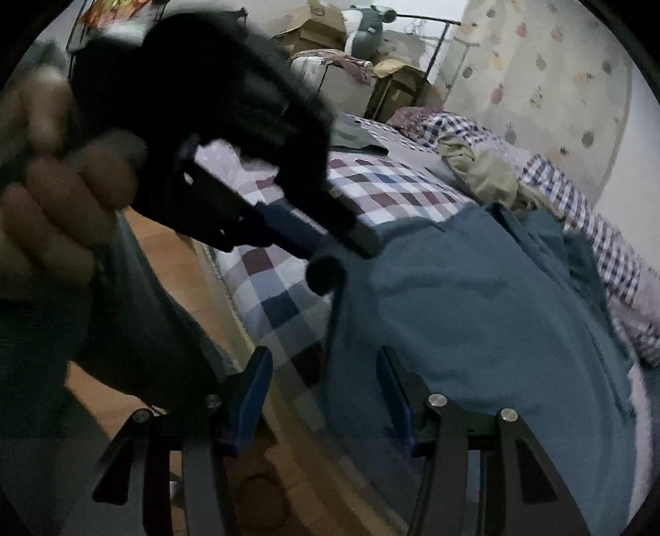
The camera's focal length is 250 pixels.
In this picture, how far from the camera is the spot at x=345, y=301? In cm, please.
It's 14.9 cm away.
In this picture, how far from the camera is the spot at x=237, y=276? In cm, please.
It's 19.9 cm away.
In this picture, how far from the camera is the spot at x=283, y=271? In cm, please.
It's 19.5 cm away.
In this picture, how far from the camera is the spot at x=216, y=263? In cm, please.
It's 21.9 cm away.
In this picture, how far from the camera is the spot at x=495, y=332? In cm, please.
It's 15.8 cm away.
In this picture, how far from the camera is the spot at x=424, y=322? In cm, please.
It's 15.5 cm away.
